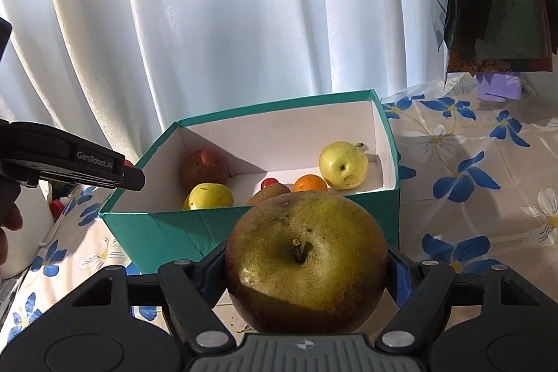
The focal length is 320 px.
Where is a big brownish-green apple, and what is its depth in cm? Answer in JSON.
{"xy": [307, 257], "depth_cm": 10.1}
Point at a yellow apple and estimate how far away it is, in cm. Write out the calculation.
Pixel: (342, 162)
Opposite edges: (318, 165), (368, 165)
Size in pixels = 368 − 318 = 50 px
Physical size ≈ 5.9 cm
Depth = focal length × physical size / size in pixels = 320 × 5.9 / 50 = 37.8 cm
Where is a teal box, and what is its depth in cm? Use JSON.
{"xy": [279, 139], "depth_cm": 43.4}
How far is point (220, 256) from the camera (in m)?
0.11
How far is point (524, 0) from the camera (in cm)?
25.7
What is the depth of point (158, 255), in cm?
28.6
